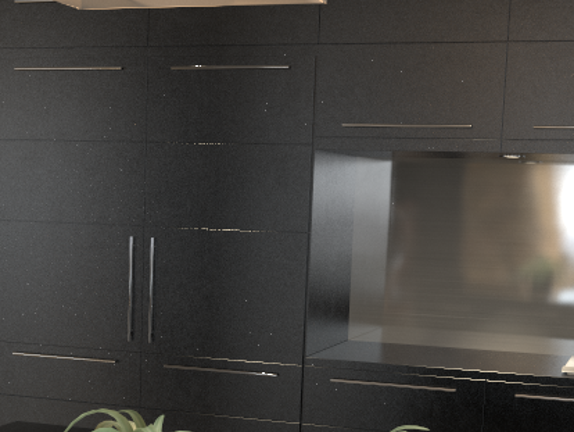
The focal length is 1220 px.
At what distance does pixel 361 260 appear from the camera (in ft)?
18.1

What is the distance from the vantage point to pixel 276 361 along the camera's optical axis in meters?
4.91

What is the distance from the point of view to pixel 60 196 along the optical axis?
5.19 meters

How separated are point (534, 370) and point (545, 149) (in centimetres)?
84

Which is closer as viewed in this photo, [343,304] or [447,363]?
[447,363]

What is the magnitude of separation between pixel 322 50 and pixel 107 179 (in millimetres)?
1038

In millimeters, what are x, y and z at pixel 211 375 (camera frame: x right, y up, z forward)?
(-310, -653, 4991)

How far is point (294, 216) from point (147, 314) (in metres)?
0.75

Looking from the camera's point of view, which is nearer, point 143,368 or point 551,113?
point 551,113

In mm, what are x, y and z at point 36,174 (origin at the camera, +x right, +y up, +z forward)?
(-1066, 177, 5221)

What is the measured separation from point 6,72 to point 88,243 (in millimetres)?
809

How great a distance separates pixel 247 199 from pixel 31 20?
3.99ft

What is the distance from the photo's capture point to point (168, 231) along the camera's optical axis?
5.04m

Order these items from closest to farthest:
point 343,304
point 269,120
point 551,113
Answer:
point 551,113 < point 269,120 < point 343,304

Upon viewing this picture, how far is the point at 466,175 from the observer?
17.7ft

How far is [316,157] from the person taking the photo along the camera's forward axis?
16.1ft

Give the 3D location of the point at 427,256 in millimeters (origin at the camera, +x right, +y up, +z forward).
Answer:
(614, -180, 5427)

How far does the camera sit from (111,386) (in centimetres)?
512

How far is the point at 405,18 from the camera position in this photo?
4757mm

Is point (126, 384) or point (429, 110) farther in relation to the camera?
point (126, 384)

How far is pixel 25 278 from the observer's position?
524cm

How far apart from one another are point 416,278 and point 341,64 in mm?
1109

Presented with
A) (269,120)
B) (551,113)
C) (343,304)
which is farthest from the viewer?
(343,304)
